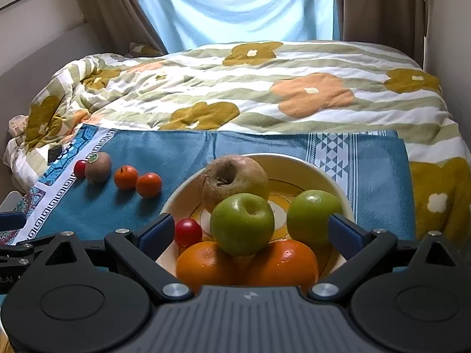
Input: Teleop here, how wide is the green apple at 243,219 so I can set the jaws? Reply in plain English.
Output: 5.2 cm, roughly.
